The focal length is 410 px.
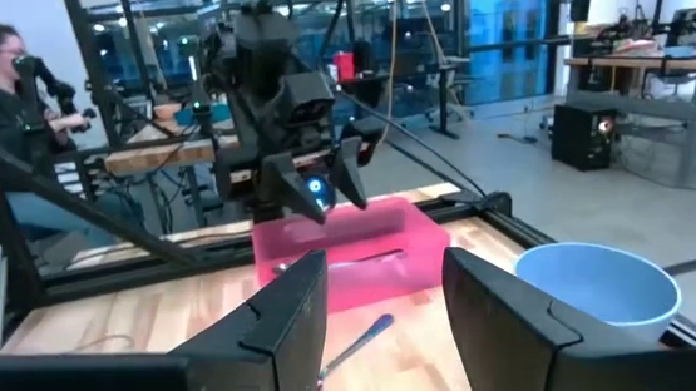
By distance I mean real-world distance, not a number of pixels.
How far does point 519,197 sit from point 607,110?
105.4 cm

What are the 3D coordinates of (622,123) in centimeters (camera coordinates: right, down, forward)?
(219.1, -57.5, 319.6)

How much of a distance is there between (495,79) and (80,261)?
5272mm

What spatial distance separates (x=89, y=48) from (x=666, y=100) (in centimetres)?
357.5

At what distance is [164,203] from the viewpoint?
68.31 inches

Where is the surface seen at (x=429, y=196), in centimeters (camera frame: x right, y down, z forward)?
(16.7, 0.1, 83.4)

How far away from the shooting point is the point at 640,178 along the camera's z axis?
295.0 centimetres

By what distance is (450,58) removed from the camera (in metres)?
4.817

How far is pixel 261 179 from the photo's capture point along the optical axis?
40.8 centimetres

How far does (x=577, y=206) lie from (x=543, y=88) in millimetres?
3211

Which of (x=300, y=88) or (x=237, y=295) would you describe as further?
(x=237, y=295)

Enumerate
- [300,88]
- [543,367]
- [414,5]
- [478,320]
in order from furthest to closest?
[414,5] → [300,88] → [478,320] → [543,367]

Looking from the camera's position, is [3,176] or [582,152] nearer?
[3,176]

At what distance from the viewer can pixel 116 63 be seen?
322.7 cm

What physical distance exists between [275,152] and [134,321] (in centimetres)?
32.8

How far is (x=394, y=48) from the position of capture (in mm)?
4353

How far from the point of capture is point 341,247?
677 millimetres

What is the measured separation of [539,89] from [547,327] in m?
5.943

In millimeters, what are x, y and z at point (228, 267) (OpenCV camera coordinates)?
(-190, 116, 655)

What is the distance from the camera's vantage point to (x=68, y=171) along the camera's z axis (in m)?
1.587

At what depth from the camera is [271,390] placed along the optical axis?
0.059m

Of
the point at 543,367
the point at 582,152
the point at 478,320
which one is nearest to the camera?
the point at 543,367

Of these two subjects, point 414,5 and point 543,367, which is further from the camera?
point 414,5
